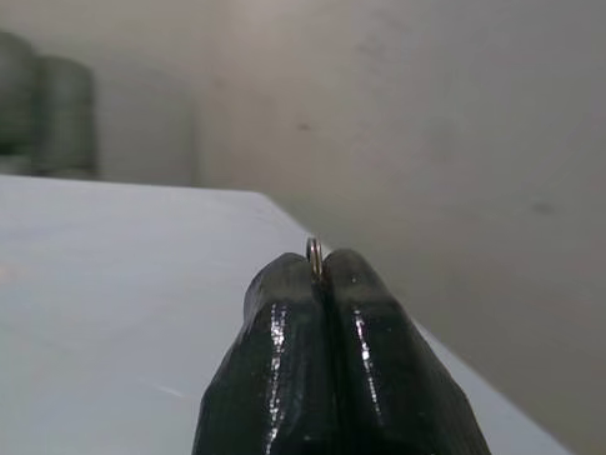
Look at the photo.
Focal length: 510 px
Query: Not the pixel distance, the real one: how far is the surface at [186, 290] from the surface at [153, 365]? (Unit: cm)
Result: Close to 13.1 cm.
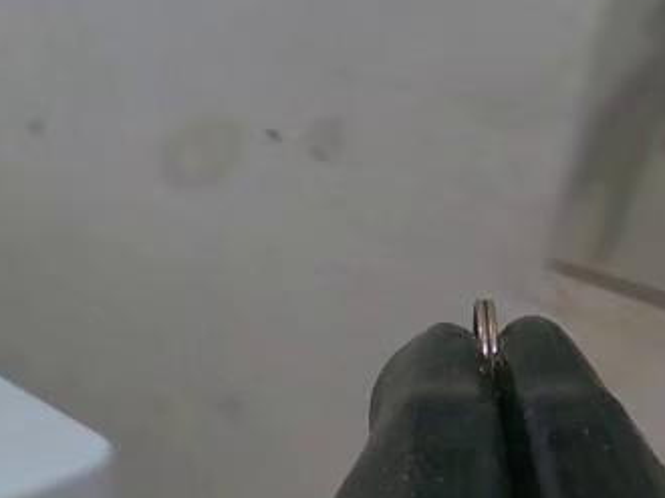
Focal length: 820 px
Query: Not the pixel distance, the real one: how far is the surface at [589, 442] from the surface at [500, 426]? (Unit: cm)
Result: Close to 0.9 cm.
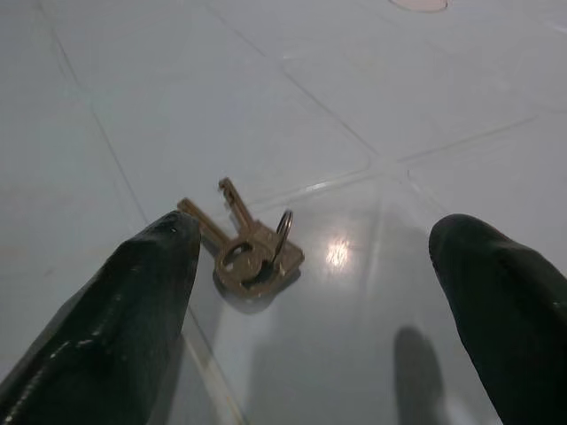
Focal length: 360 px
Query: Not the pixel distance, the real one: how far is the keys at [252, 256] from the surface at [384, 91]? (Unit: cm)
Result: Close to 13.6 cm.
